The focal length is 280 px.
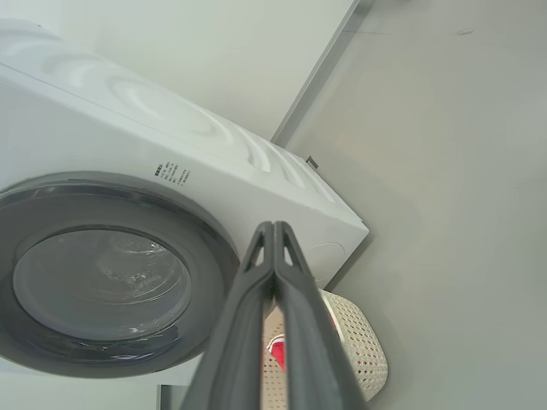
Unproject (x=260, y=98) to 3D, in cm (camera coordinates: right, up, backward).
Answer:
(-4.3, 34.2, -89.6)

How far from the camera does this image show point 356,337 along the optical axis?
1.343ft

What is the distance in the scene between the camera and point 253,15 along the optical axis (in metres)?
0.79

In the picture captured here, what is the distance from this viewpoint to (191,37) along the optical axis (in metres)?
0.76

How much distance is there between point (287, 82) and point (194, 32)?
1.035ft

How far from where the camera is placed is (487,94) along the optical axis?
1.558 feet

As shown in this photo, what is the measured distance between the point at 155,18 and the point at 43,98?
1.975 ft

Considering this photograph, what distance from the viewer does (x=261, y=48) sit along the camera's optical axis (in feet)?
2.74

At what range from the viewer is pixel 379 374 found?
0.41 m

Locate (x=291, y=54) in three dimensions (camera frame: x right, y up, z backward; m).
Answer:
(0.056, 0.477, -0.887)

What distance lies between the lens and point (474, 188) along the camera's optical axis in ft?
1.56

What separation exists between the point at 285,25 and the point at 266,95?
20.5 centimetres

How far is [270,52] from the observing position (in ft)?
2.79

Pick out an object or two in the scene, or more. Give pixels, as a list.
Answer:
- door (99, 279)
